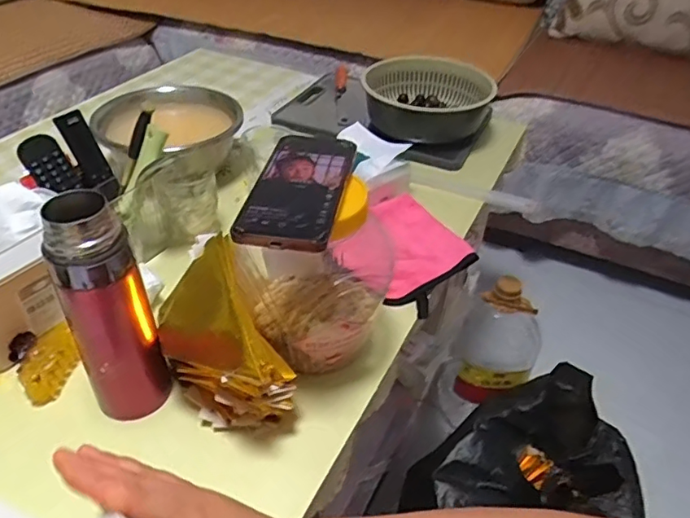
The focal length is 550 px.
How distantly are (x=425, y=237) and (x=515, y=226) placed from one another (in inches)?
30.60

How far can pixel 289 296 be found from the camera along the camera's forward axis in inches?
22.04

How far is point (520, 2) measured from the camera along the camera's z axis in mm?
1580

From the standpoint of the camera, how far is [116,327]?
46.4cm

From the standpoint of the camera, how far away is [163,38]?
1.664 metres

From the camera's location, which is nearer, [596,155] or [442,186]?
[442,186]

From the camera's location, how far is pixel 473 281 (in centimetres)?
119.7

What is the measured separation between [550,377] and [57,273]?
0.786m

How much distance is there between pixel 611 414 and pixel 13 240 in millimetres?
1423

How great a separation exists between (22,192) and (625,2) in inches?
52.73

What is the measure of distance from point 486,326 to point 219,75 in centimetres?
72.0

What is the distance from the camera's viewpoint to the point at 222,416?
1.659 feet

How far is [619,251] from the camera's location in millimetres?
1323

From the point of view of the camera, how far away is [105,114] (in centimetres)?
79.8

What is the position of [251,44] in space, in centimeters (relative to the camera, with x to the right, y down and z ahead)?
(-26.5, -61.1, 156.1)

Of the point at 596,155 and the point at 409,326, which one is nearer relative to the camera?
the point at 409,326

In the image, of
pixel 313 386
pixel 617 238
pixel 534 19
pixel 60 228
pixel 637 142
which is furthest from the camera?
pixel 534 19

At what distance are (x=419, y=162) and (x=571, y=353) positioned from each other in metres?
0.855

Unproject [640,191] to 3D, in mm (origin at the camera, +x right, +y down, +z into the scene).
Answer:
(661, -150, 1224)

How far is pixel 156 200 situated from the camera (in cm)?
68.1

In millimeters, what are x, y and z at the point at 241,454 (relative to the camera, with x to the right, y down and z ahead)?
(-93, 176, 492)

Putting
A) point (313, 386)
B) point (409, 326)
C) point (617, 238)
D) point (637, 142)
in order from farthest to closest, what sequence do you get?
point (617, 238), point (637, 142), point (409, 326), point (313, 386)

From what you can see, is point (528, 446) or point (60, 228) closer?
point (60, 228)
